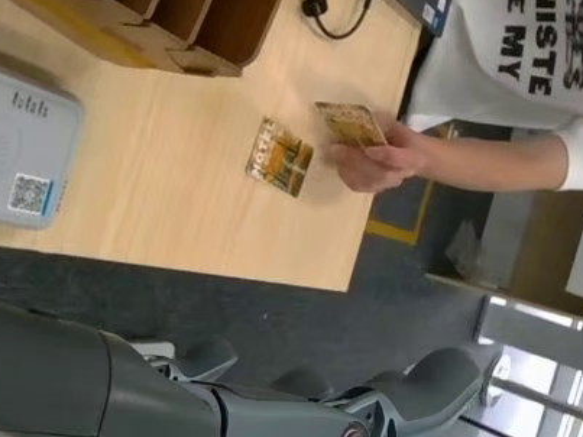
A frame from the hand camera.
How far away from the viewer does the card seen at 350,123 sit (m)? 0.615 m, roughly.
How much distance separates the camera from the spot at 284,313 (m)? Looks like 1.976 m.
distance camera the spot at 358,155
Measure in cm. 63.2 cm.
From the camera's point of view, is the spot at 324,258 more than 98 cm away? no
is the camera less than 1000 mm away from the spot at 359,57 yes
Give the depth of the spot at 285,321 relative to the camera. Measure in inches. It's about 78.7 in away.
